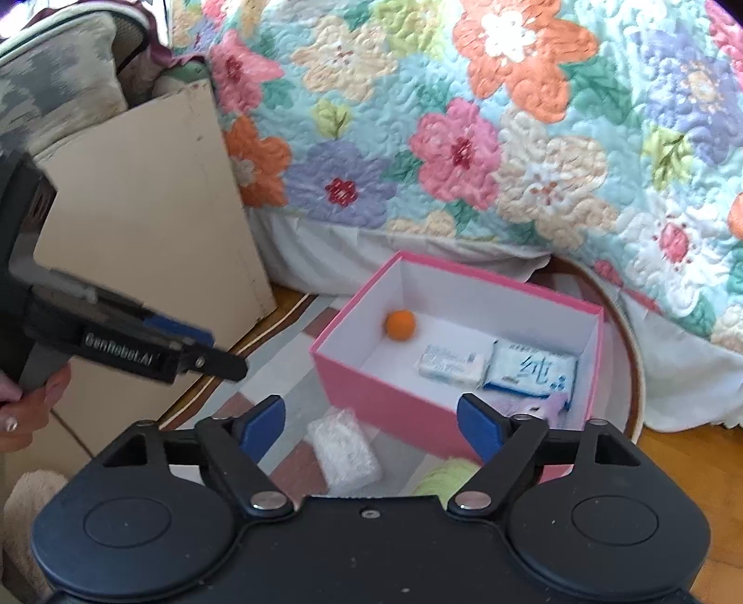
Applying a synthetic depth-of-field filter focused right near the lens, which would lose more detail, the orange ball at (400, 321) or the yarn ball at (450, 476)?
the orange ball
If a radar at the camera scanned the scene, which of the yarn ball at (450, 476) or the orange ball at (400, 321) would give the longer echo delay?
the orange ball
